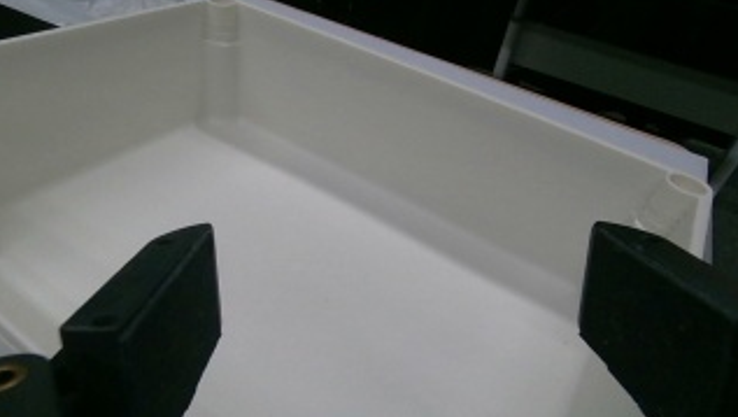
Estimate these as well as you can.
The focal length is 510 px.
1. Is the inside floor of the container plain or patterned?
Plain, with no pattern
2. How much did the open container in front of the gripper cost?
The photo gives no way to tell what it cost.
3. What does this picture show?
Two dark gripper fingers are held over an empty, white, shallow plastic bin with raised sides and rounded corner posts, against a dark background.
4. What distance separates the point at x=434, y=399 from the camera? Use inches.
8.2
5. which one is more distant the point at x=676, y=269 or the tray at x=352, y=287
tray at x=352, y=287
